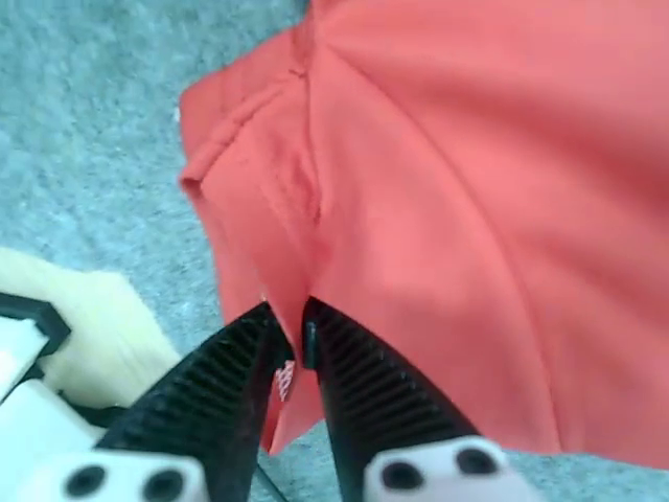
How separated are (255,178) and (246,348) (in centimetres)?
4.5

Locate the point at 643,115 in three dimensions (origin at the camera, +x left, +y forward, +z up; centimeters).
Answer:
(-7.2, 10.9, 2.9)

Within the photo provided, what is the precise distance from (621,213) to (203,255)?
0.382 ft

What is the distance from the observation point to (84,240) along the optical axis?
0.147m

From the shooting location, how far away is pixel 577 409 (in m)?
0.153

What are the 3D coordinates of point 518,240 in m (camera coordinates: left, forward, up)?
(-0.052, 0.129, 0.001)

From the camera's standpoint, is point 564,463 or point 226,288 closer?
point 226,288

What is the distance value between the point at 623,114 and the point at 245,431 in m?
0.108

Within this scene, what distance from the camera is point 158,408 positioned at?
8.9 centimetres

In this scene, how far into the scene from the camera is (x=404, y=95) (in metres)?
0.116

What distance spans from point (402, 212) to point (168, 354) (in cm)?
9.8

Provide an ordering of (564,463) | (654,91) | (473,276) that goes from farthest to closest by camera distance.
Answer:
(564,463)
(473,276)
(654,91)

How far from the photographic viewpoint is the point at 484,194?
124 mm

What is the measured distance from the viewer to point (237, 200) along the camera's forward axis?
0.128m

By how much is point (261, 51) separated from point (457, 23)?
0.046 metres

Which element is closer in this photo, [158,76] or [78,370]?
[158,76]

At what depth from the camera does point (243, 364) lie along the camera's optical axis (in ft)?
0.342

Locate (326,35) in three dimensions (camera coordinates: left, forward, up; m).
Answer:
(0.000, 0.110, 0.048)

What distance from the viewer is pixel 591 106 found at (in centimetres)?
11.0

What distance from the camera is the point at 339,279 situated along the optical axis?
0.460 feet

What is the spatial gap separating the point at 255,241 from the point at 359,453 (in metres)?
0.067

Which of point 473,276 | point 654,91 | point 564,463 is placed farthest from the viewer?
point 564,463

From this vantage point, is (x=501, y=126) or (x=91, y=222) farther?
(x=91, y=222)
